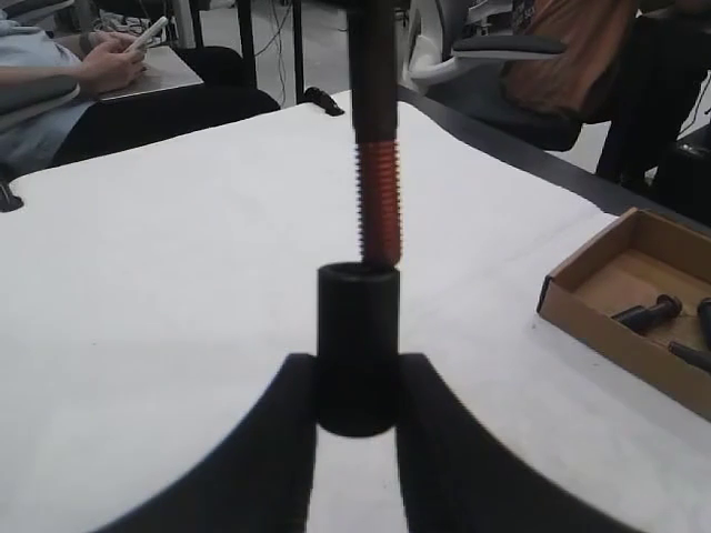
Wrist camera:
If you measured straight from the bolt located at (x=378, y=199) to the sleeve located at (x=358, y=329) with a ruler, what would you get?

2.7 cm.

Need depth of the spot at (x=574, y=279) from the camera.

46.1 cm.

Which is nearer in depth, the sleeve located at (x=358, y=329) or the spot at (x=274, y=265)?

The sleeve located at (x=358, y=329).

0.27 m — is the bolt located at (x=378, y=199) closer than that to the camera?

Yes.

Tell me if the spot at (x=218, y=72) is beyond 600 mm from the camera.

Yes.

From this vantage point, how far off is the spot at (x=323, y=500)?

32.2 cm.

